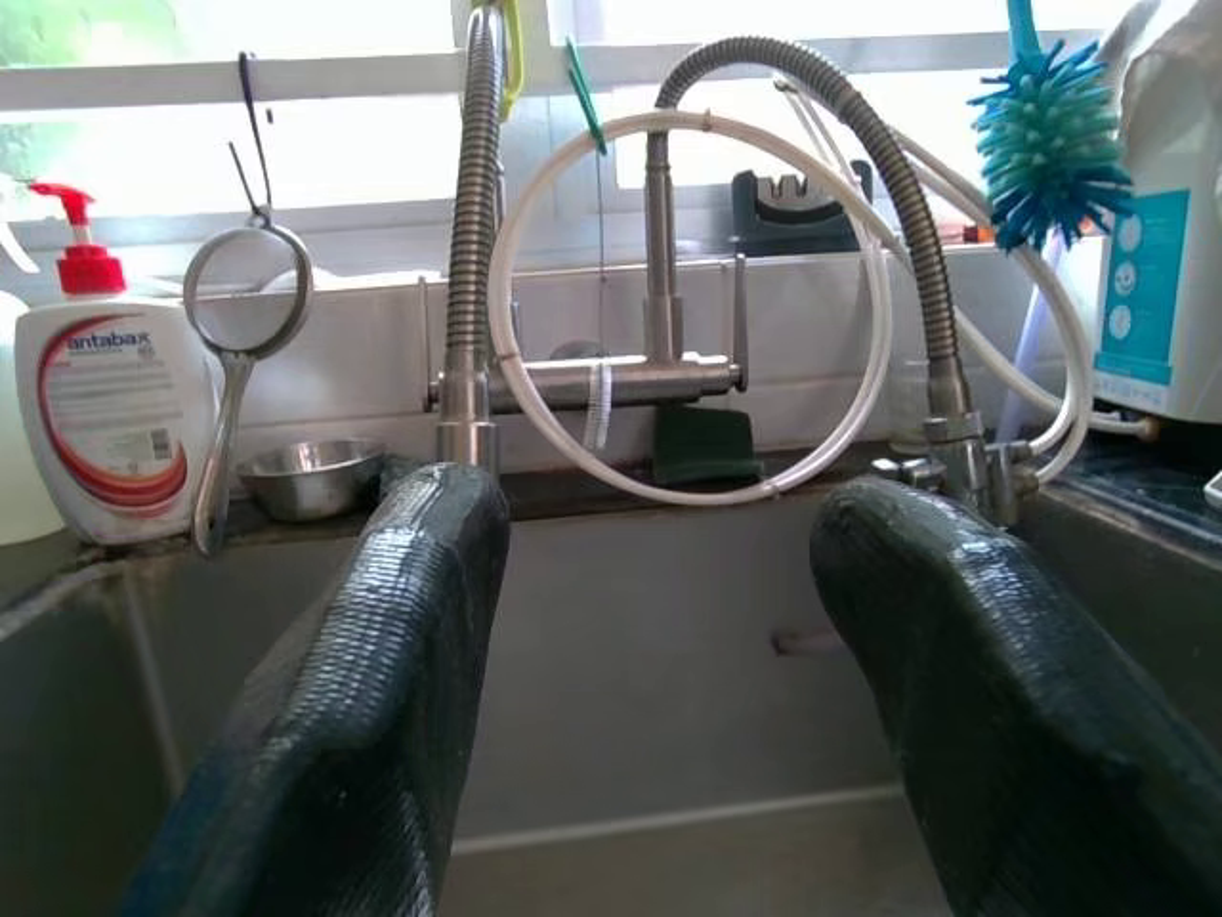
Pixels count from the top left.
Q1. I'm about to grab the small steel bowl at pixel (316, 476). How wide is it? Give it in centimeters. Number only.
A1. 7

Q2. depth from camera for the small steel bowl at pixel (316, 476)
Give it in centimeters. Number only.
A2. 43

